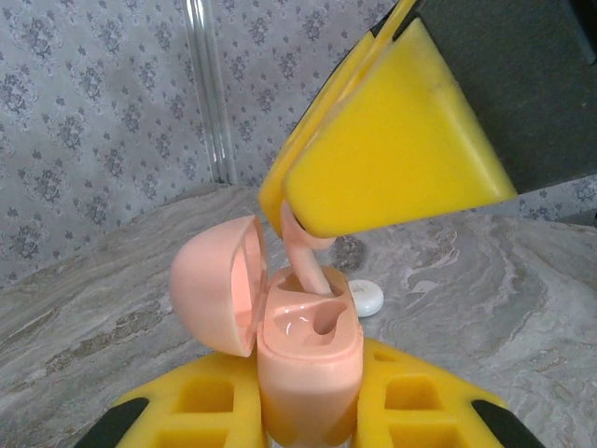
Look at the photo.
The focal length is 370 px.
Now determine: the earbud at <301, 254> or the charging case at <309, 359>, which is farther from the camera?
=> The earbud.
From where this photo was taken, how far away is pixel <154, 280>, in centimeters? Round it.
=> About 47 cm.
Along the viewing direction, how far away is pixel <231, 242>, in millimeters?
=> About 74 mm.
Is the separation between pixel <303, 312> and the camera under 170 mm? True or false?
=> True.
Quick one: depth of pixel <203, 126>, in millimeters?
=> About 813 mm.
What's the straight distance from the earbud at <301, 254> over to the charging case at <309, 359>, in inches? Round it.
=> About 1 in.
